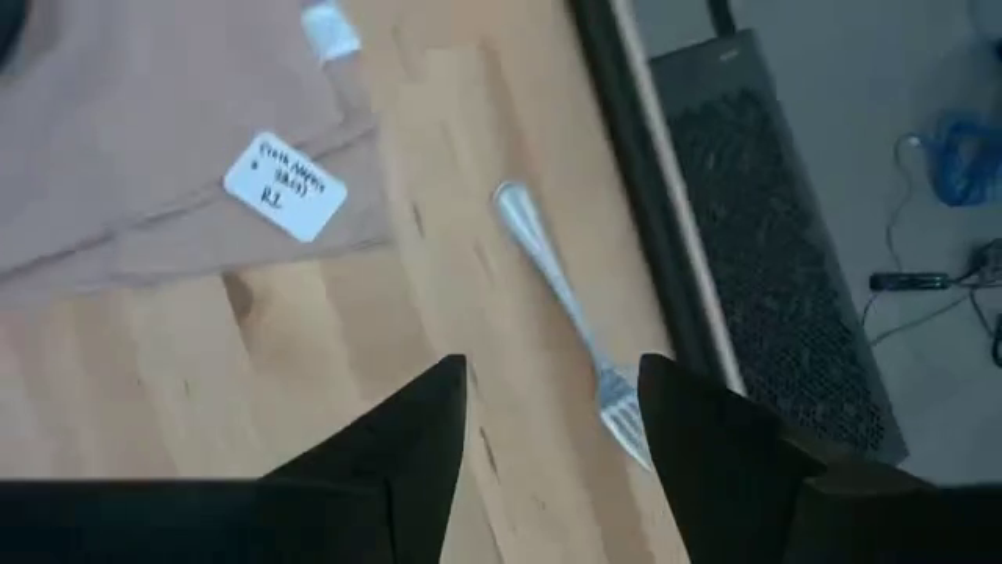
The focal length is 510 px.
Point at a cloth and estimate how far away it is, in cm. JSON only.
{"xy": [147, 83], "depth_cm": 23.9}
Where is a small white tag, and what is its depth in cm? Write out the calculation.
Location: (276, 180)
Edge pixels: (241, 157), (329, 216)
Size in the image = sqrt((329 - 241)^2 + (216 - 157)^2) = 106 px
Real size: about 5.1 cm
Distance from the camera = focal length * real size / size in the image = 510 * 5.1 / 106 = 24.5 cm
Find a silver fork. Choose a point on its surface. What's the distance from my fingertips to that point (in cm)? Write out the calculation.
Where the fingertips would meet: at (553, 372), depth: about 10.9 cm
Silver fork: at (512, 198), depth: about 28.9 cm
Forward = object depth - fingertip depth = 28.9 - 10.9 = 18.0 cm
Right of the fingertips: about -0.6 cm
Down from the fingertips: about -6.8 cm
Distance = sqrt(forward^2 + right^2 + down^2) = sqrt(18.0^2 + (-0.6)^2 + (-6.8)^2) = 19.3 cm
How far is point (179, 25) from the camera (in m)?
0.244
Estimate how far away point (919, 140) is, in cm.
155.8
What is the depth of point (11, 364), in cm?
21.7
